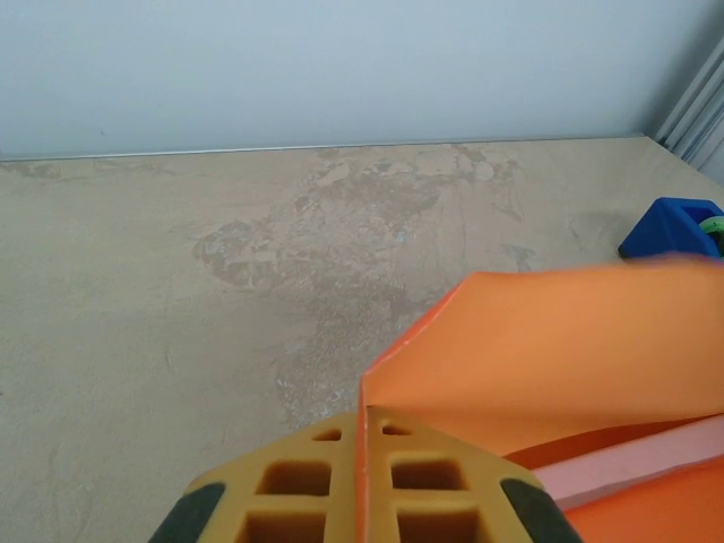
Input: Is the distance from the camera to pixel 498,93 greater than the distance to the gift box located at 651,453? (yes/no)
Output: yes
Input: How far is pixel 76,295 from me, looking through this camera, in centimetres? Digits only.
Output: 30.4
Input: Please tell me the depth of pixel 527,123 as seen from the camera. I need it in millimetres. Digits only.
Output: 661
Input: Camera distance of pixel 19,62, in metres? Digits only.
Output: 0.409
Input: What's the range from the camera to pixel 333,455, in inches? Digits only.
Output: 2.8
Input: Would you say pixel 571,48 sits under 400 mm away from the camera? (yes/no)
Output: no
